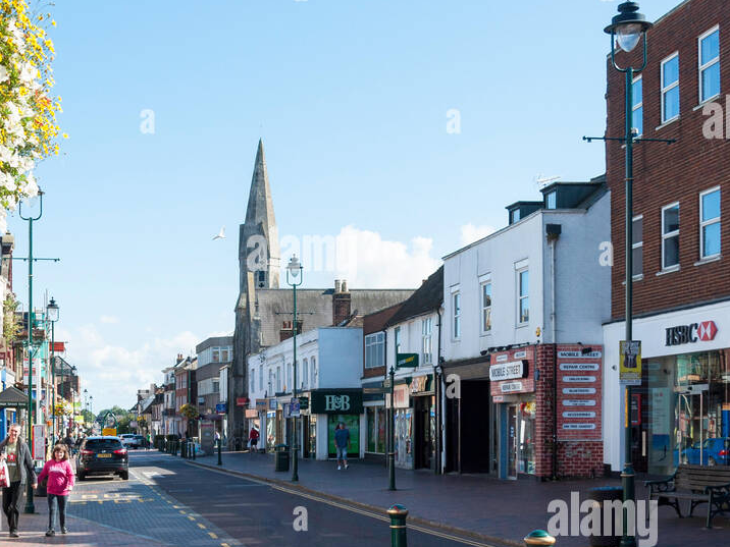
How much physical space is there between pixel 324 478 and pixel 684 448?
49.2 ft

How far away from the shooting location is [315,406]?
61.1 m

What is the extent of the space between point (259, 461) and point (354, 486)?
25.6 m

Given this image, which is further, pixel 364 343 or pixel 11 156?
pixel 364 343

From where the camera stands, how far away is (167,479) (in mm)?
41922

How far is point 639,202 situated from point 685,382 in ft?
17.4

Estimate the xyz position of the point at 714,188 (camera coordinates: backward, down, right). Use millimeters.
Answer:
(-26641, -1850, 7653)

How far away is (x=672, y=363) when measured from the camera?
28.3 meters

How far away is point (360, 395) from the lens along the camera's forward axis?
6028 centimetres

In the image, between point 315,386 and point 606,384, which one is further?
point 315,386

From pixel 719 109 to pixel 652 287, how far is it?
16.4ft

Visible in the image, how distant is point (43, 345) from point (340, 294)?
18061 mm

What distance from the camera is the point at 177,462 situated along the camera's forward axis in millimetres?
62547

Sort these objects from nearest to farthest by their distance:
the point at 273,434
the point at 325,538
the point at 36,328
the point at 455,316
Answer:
the point at 325,538 < the point at 455,316 < the point at 36,328 < the point at 273,434

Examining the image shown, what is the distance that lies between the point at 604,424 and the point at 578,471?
4.72 ft

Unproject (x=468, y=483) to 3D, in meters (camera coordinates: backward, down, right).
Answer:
(-33.35, 5.88, 2.89)

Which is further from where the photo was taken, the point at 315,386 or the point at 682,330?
the point at 315,386

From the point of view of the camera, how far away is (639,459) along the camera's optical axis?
3015 centimetres

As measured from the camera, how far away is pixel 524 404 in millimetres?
34333

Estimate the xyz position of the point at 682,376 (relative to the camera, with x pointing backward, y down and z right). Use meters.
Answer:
(-27.63, 2.37, 7.26)

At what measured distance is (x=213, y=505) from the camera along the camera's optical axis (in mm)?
27041

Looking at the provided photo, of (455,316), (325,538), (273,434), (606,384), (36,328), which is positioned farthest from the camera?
(273,434)

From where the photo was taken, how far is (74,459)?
57.5 metres
